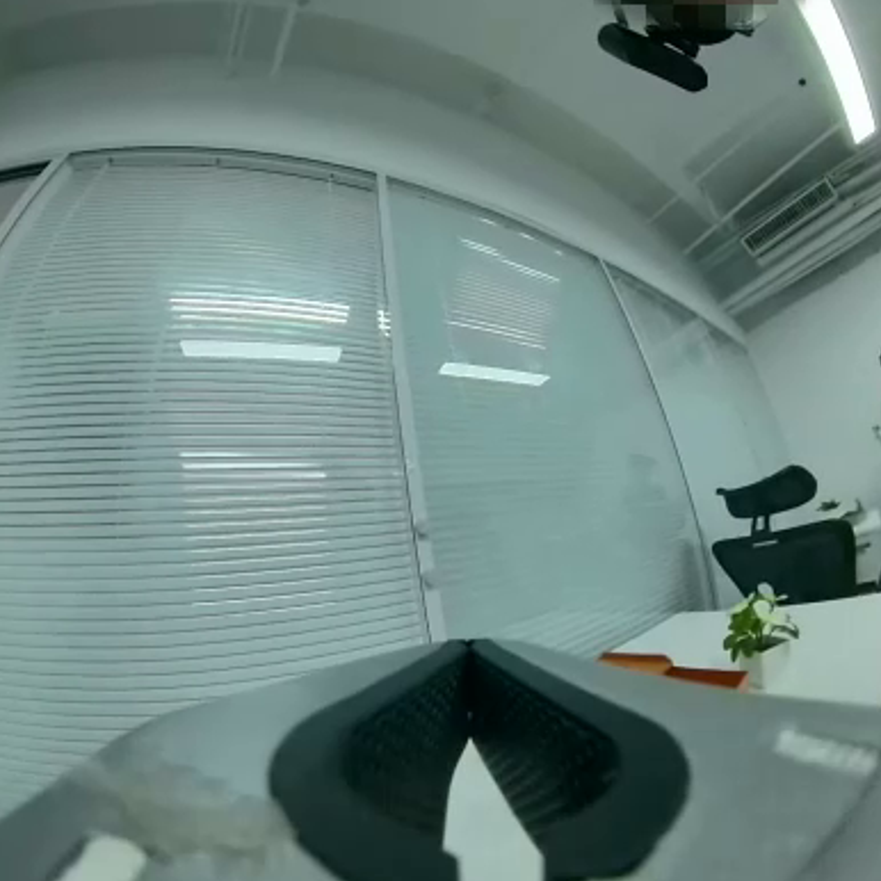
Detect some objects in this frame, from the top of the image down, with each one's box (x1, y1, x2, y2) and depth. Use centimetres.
- white window blind: [390, 185, 703, 655], 84.8 cm
- white window blind: [612, 269, 785, 605], 151.9 cm
- orange flat object: [600, 653, 746, 689], 35.3 cm

